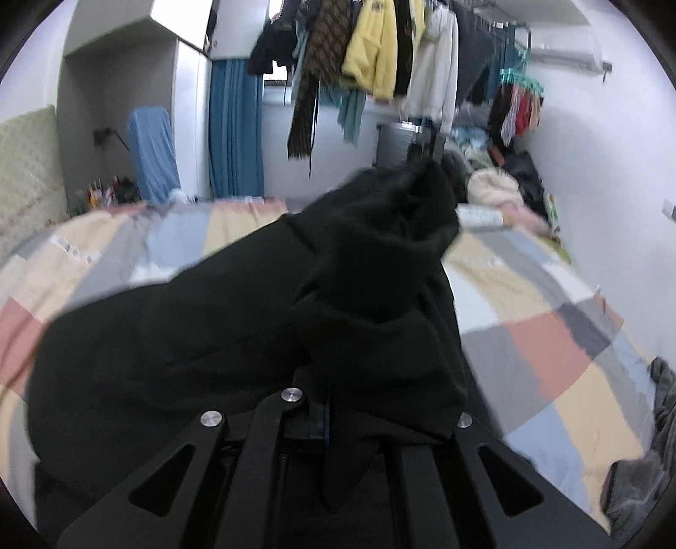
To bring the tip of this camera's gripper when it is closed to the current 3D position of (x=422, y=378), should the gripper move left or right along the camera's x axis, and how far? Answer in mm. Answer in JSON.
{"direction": "right", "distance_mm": 27}

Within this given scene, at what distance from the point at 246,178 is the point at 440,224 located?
6.572 ft

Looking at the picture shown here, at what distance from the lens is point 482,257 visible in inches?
23.78

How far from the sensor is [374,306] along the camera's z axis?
0.080 metres

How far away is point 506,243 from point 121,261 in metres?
1.053

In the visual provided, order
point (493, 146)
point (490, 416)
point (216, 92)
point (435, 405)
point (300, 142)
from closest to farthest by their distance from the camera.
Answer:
point (435, 405), point (490, 416), point (300, 142), point (216, 92), point (493, 146)

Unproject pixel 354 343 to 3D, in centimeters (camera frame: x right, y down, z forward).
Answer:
(0.6, 2.0, 7.7)

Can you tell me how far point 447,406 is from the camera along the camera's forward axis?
0.069 meters

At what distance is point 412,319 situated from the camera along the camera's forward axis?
7.8 centimetres

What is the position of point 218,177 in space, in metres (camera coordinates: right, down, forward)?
(-0.877, -0.758, 1.708)

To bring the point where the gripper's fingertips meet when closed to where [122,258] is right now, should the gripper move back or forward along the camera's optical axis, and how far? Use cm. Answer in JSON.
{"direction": "forward", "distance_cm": 29.7}

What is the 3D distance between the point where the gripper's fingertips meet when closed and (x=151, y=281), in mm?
429

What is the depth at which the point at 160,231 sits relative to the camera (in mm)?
527

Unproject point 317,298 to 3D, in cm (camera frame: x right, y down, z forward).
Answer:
(-0.6, 0.6, 8.1)

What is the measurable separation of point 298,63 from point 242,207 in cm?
104.7

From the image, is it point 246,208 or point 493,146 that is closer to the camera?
point 246,208

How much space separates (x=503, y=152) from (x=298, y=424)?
6.891 feet

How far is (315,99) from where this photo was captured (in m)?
1.031

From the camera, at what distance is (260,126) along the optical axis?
162.2 cm

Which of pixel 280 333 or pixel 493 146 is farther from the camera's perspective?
pixel 493 146

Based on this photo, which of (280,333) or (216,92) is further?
(216,92)

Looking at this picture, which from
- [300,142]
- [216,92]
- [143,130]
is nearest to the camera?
[143,130]

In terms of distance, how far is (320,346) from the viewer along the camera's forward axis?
8.1 centimetres

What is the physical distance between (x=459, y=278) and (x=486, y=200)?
1317 mm

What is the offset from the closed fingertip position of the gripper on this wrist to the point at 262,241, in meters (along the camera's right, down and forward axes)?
(-0.038, -0.054, 0.003)

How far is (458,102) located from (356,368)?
149.6 centimetres

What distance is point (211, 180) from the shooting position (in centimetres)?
171.3
